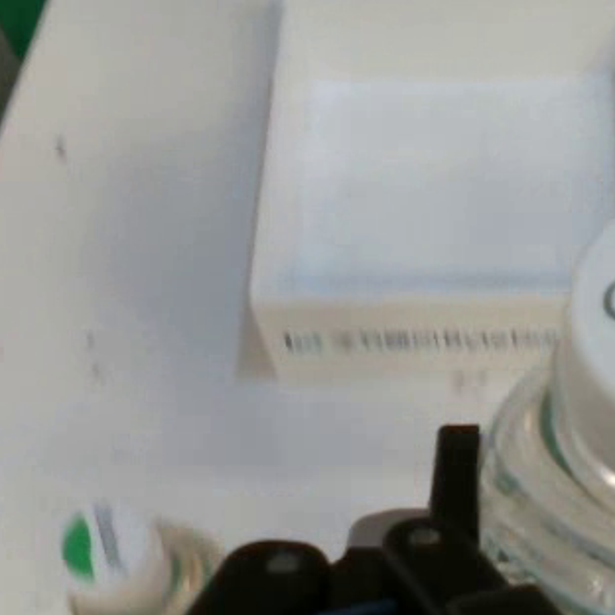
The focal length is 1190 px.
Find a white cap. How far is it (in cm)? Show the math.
Position in the image: (113, 552)
Edge pixels: (105, 504), (126, 614)
Size in pixels = √((126 - 105)² + (614 - 504)²) = 112 px
True size ≈ 3.4 cm
Distance = focal length × true size / size in pixels = 1190 × 3.4 / 112 = 36.1 cm
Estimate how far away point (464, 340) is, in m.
0.563
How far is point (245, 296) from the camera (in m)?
0.632
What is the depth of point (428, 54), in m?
0.673
